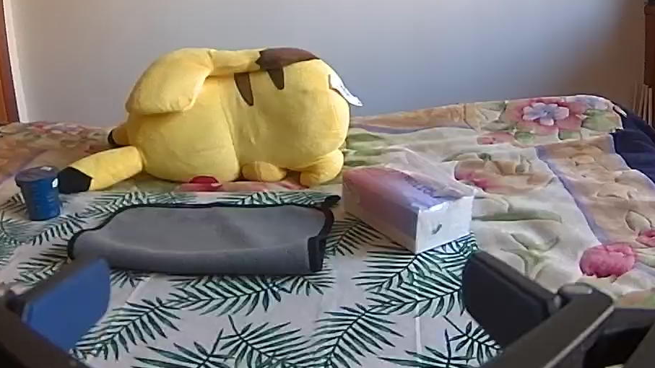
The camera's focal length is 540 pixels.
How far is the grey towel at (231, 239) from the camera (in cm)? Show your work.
Real size ≈ 30.0 cm
Edges: (69, 246), (327, 235)
Size in pixels = sqrt((327 - 69)^2 + (246 - 235)^2) = 258 px
Distance = focal length * real size / size in pixels = 540 * 30.0 / 258 = 62.8 cm
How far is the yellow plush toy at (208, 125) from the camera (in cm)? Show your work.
Real size ≈ 21.5 cm
Edges: (207, 49), (210, 175)
Size in pixels = sqrt((210 - 207)^2 + (175 - 49)^2) = 126 px
Distance = focal length * real size / size in pixels = 540 * 21.5 / 126 = 92.1 cm
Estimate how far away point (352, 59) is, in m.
1.866
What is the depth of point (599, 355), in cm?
7.5
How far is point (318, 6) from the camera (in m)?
1.832
